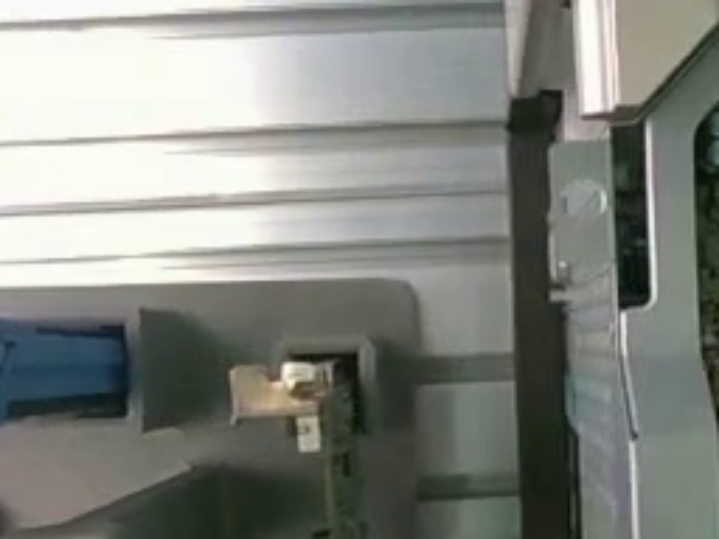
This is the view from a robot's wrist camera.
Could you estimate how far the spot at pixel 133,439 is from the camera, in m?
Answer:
The z-distance from the camera to the spot at pixel 133,439 is 0.378 m.
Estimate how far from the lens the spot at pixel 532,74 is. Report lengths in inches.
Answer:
The spot at pixel 532,74 sits 11.7 in from the camera.
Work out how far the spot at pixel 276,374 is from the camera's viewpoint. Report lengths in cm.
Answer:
Seen from the camera, the spot at pixel 276,374 lies at a depth of 25.6 cm.
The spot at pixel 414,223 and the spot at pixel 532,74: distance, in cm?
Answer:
The 3D distance between the spot at pixel 414,223 and the spot at pixel 532,74 comes to 9.5 cm.
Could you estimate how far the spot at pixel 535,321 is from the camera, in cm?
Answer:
The range from the camera to the spot at pixel 535,321 is 35.4 cm.
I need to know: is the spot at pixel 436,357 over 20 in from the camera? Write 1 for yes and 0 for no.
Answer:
0
